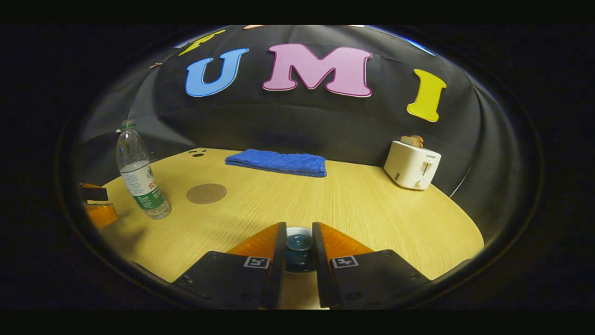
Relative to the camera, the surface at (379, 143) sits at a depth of 53cm.
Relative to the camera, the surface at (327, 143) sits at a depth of 56cm.
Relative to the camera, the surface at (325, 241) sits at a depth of 10cm.
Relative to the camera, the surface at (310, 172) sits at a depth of 46cm.
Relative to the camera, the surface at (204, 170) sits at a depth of 41cm.
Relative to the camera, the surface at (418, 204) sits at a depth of 31cm.
